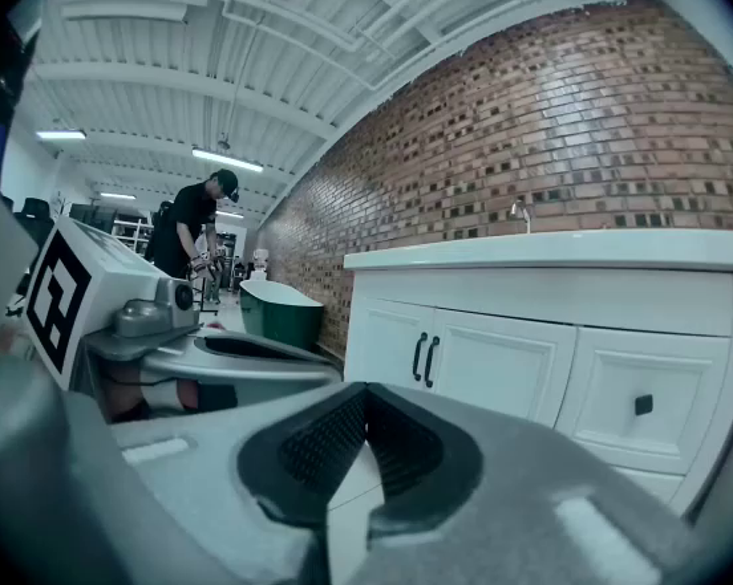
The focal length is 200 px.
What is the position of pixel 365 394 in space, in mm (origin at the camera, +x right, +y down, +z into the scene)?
(0, 55, 102)

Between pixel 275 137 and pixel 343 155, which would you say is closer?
pixel 343 155

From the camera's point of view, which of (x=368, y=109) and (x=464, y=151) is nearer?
(x=464, y=151)

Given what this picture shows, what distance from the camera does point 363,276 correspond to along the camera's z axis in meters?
0.690

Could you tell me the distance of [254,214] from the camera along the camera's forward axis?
13.983 ft

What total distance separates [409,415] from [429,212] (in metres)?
1.141

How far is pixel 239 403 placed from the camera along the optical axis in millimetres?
81

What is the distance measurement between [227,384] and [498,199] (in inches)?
41.16

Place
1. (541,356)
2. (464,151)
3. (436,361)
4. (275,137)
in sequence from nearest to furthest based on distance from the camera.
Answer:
(541,356), (436,361), (464,151), (275,137)

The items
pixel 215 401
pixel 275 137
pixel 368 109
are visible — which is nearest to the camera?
pixel 215 401

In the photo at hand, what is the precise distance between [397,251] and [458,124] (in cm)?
106.2

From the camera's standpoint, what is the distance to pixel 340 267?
171.2 cm

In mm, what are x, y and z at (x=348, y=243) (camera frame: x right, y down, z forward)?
(-150, -410, 1643)

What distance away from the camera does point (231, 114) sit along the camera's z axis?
1889 mm

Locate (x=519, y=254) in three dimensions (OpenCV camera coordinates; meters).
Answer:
(0.261, -0.063, 0.290)

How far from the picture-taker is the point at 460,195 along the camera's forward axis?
90.3cm

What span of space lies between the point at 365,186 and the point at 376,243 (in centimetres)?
57.0

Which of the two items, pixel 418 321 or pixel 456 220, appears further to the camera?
pixel 456 220

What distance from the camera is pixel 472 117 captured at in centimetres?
82.8

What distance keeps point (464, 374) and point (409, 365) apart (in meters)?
0.151

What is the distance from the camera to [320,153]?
2.461 m

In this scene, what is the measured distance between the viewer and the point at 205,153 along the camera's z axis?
2.125m

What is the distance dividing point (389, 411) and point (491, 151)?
117.4cm
